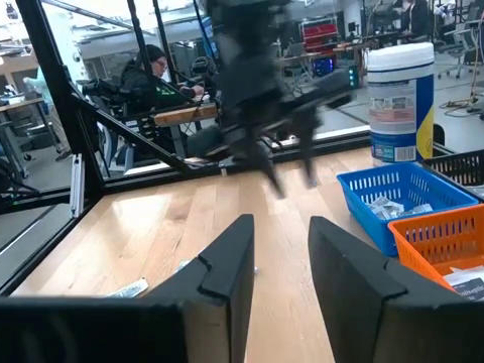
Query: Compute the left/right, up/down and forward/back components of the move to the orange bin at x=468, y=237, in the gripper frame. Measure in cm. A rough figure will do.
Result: right by 23 centimeters, down by 13 centimeters, forward by 22 centimeters
